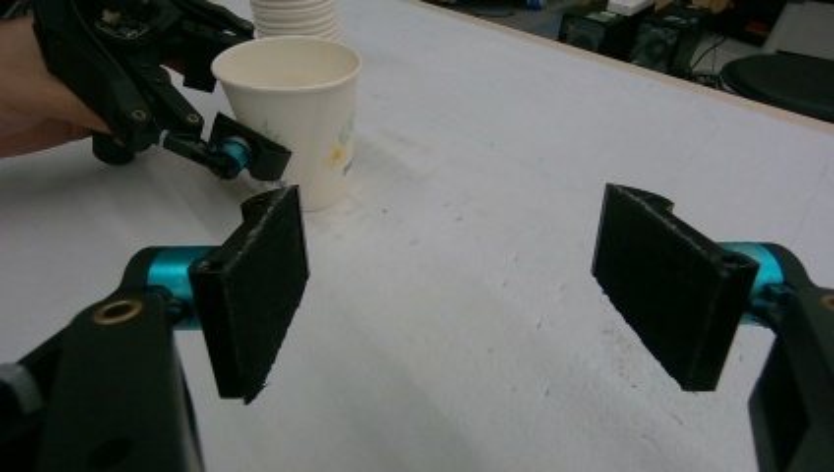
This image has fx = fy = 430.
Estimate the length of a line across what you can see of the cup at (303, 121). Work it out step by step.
True size ≈ 5.9 cm
Opposite edges: (236, 116), (352, 126)
Apparent size = √((352 - 236)² + (126 - 116)²) = 116 px
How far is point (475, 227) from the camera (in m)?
0.247
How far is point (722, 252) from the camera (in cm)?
7.5
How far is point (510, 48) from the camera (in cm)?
44.9
